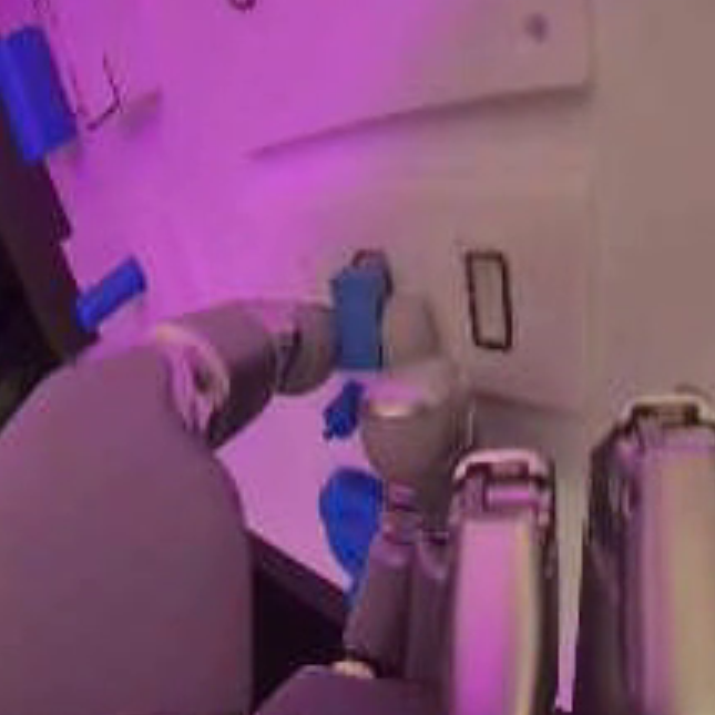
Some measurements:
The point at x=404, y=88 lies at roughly 10.6 centimetres from the camera.
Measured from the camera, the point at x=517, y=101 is 9.8 centimetres away.
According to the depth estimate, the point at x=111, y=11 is 14.1 centimetres from the camera.
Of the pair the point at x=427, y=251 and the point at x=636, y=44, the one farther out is the point at x=427, y=251.
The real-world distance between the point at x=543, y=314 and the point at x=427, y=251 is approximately 3.4 centimetres.
